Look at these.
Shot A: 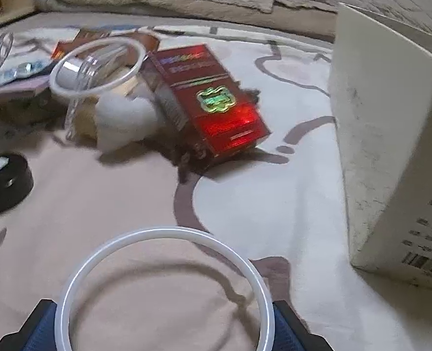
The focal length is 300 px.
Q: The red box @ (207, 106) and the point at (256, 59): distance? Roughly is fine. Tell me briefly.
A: Roughly 24 cm in a straight line.
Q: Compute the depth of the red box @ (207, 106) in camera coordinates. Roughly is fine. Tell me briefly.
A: It's about 19 cm away.
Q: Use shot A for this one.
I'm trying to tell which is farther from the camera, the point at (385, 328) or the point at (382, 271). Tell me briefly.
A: The more distant is the point at (382, 271).
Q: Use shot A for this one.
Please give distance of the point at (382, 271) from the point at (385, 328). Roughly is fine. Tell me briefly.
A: Looks like 4 cm.
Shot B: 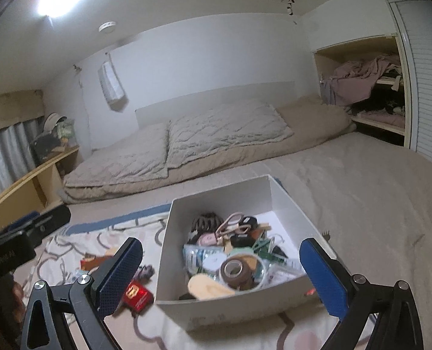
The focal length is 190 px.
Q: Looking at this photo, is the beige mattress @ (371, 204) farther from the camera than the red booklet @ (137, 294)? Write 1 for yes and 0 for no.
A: 1
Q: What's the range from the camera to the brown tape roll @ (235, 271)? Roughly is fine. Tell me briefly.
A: I'd estimate 26 cm.
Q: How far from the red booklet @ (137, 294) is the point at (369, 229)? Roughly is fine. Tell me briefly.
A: About 55 cm.
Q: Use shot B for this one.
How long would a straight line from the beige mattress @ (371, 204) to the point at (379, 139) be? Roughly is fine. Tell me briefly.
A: Close to 67 cm.
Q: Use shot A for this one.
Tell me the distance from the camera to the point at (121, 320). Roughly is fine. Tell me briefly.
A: Its depth is about 11 cm.
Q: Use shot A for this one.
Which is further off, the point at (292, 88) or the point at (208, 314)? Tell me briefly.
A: That would be the point at (292, 88).
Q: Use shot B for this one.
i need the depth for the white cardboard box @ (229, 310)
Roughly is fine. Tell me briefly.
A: It's roughly 21 cm from the lens.
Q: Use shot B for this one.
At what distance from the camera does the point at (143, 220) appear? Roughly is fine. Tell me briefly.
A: Roughly 56 cm.
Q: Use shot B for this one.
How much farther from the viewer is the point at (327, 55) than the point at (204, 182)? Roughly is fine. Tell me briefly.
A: Roughly 20 cm farther from the camera.
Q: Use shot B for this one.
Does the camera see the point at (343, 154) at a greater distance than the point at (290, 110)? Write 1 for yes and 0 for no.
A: 0
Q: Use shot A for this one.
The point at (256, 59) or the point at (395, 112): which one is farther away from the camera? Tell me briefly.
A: It would be the point at (256, 59).
